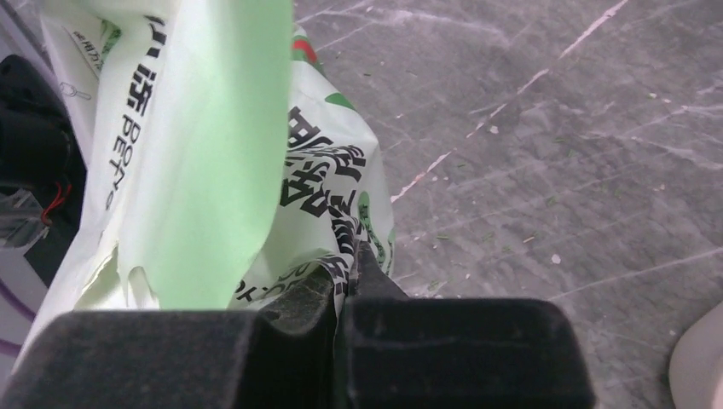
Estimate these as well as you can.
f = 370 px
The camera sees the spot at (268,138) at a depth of 73 millimetres.
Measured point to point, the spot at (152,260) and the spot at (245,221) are 32 millimetres apart.
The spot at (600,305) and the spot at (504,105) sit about 171 millimetres from each other.
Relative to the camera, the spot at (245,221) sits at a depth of 77 millimetres.
